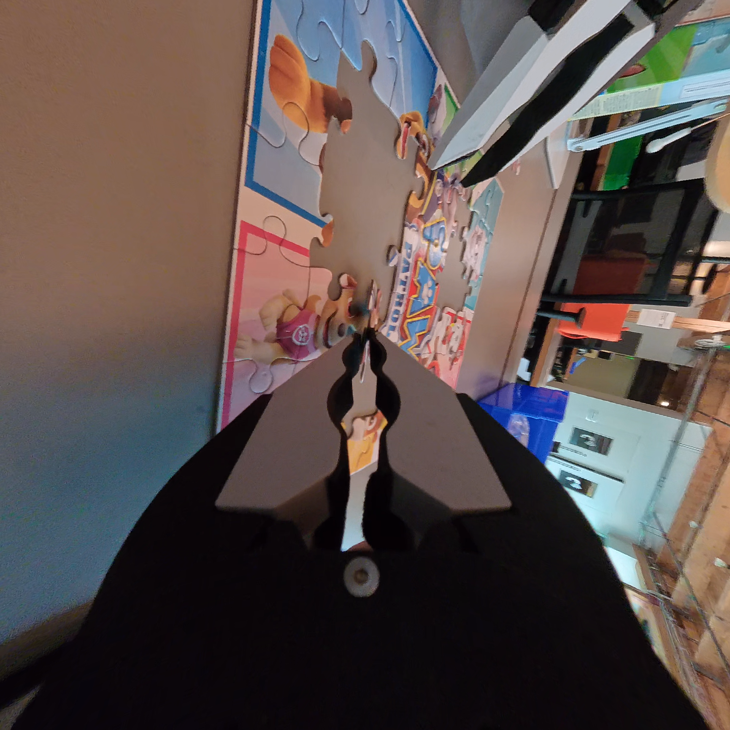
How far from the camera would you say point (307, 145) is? about 11 cm
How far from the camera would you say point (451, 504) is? about 6 cm
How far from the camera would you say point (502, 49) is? about 13 cm
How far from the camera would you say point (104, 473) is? about 9 cm
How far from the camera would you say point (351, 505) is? about 21 cm
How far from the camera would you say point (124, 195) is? about 7 cm
